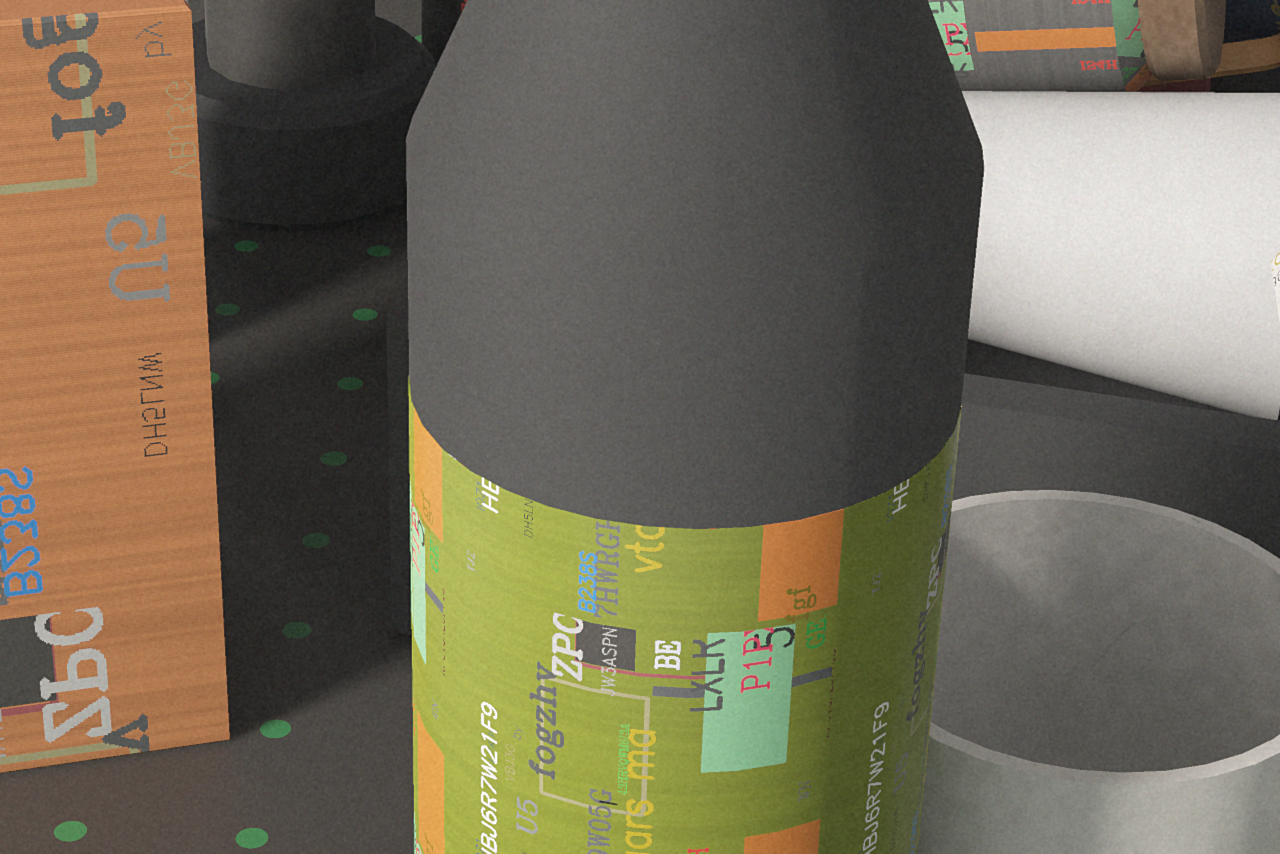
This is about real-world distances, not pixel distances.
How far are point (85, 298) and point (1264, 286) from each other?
10.49 inches

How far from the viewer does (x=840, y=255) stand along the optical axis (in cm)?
35.9

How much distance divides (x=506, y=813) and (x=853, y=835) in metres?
0.049

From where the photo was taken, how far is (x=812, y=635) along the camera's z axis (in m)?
0.387

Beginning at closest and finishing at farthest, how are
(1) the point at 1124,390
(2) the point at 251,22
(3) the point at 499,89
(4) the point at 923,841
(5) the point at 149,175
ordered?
(3) the point at 499,89, (4) the point at 923,841, (5) the point at 149,175, (1) the point at 1124,390, (2) the point at 251,22

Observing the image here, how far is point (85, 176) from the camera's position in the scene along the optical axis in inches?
20.07

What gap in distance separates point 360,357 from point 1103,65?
7.46 inches

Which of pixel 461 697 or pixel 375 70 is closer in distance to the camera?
pixel 461 697

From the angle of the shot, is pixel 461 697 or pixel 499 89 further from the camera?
pixel 461 697

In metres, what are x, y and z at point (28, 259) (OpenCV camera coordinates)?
(-0.107, -0.029, 0.515)

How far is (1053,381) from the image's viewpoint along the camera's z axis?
0.705 metres

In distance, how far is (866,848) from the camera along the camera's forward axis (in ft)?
1.363

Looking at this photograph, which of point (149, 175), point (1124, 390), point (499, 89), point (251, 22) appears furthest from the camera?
point (251, 22)

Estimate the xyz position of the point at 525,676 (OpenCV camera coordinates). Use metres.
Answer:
(-0.015, 0.033, 0.393)

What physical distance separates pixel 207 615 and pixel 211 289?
0.628ft

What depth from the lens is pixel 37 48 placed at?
0.496 meters

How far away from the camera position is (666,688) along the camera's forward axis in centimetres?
38.7

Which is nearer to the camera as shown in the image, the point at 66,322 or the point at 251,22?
the point at 66,322

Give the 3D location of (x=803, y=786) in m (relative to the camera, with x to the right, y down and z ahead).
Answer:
(0.022, 0.049, 0.400)

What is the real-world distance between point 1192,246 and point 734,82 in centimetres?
31.8

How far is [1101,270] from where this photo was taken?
25.92 inches

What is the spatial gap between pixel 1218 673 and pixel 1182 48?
0.659 feet

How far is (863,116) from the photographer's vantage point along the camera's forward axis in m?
0.359
